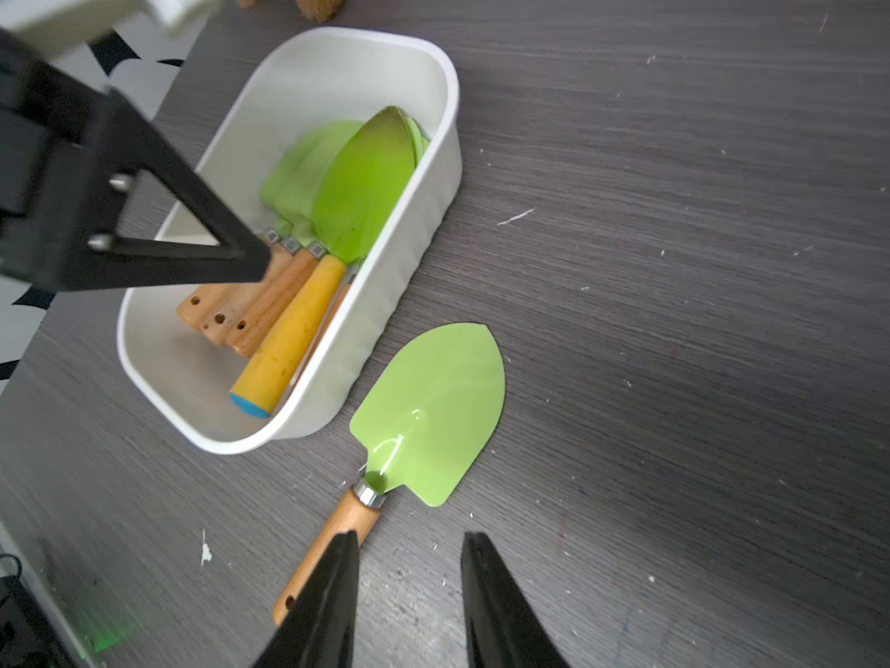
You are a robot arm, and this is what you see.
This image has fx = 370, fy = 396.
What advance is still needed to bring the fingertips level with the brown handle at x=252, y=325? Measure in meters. 0.16
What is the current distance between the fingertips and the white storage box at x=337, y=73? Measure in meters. 0.28
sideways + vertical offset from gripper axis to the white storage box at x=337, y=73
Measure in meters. 0.06 left and 0.12 up
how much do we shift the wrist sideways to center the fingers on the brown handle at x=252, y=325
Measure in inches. 4 left
